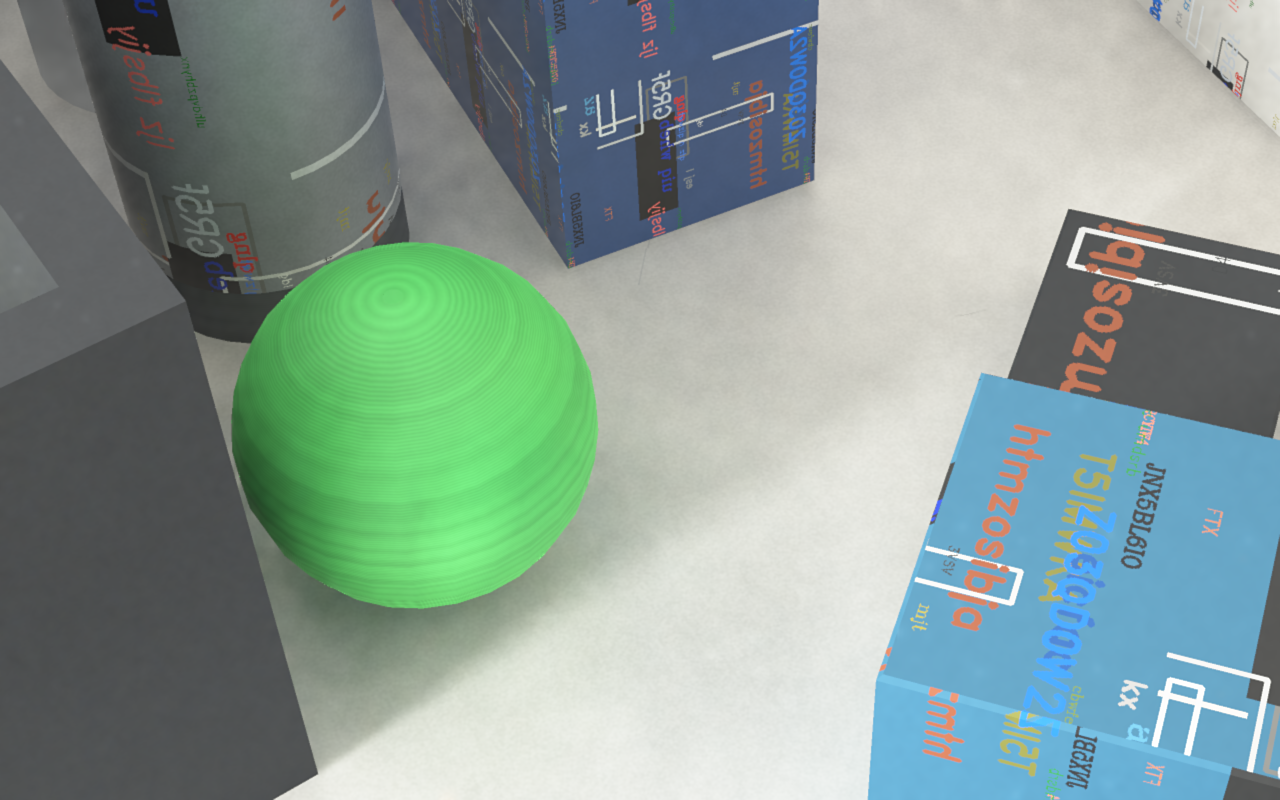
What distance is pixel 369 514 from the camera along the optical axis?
1.198 feet

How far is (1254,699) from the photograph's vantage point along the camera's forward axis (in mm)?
300

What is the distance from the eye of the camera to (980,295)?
45.8 cm

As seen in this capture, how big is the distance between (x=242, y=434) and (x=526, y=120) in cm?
11.1

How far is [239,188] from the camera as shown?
1.391ft

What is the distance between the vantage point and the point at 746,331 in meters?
0.453

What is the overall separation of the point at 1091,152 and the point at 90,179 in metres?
0.253

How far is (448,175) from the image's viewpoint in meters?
0.490

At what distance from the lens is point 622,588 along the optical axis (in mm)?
409

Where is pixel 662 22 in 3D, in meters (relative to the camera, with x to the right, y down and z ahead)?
(0.005, -0.076, 0.431)

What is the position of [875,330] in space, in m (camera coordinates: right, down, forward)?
(0.049, -0.015, 0.452)

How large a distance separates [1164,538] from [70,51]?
11.53 inches

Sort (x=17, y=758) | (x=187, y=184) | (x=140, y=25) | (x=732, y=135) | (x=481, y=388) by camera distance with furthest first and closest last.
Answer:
(x=732, y=135) → (x=187, y=184) → (x=140, y=25) → (x=481, y=388) → (x=17, y=758)

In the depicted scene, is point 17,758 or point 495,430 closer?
point 17,758

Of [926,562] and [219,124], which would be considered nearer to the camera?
[926,562]

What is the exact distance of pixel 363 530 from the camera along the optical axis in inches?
14.45
